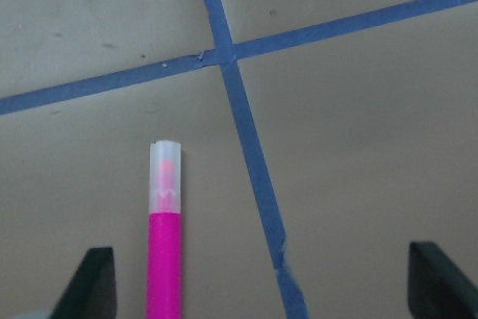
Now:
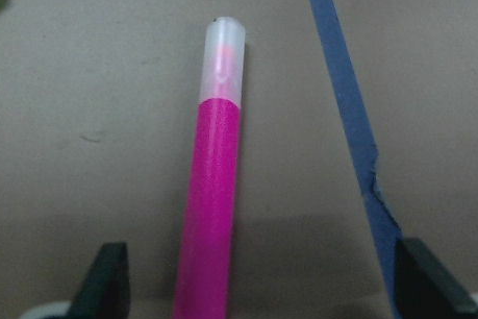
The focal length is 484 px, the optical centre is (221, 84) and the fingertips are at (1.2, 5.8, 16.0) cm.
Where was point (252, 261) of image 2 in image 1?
out of view
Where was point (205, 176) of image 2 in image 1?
[157, 278]
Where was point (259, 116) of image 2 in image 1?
[196, 214]
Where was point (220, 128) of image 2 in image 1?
[165, 236]
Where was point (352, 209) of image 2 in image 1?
[268, 282]
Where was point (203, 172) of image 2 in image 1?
[156, 275]
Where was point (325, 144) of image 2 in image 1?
[247, 232]
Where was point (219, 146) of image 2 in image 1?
[165, 252]
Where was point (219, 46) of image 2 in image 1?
[160, 165]
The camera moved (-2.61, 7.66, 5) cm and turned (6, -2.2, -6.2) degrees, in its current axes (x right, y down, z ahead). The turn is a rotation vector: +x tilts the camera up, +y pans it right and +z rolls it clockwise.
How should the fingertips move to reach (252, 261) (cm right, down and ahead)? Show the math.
In image 1: out of view, so can't triangulate
Depth: about 16.0 cm
Right of the camera = (x - centre x) * depth / focal length = (252 - 221) * 16.0 / 484 = 1.0 cm
Down from the camera = (y - centre y) * depth / focal length = (261 - 84) * 16.0 / 484 = 5.9 cm
Offset = (right, down, depth) - fingertips = (1.0, 5.9, 16.0) - (1.2, 5.8, 16.0) = (-0.2, 0.1, 0.0) cm
Between the fingers? yes
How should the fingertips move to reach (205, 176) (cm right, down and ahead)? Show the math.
In image 1: (157, 278)
Lens distortion: small
With the camera's turn undone = (157, 278) rotated by (-6, 2.2, 6.2) degrees = (149, 331)
Shift in y = 331 - 176 = 155 px
Pixels from centre = 331 - 84 = 247 px
Depth = (focal length * move down - pixels from centre * move ahead) / shift = (484 * 7.66 - 247 * 5) / 155 = (3707.44 - 1235) / 155 = 2472.44 / 155 = 16.0 cm
Right of the camera = (x - centre x) * depth / focal length = (205 - 221) * 16.0 / 484 = -0.5 cm
Down from the camera = (y - centre y) * depth / focal length = (176 - 84) * 16.0 / 484 = 3.0 cm
Offset = (right, down, depth) - fingertips = (-0.5, 3.0, 16.0) - (1.2, 5.8, 16.0) = (-1.7, -2.8, 0.0) cm
Between the fingers? no
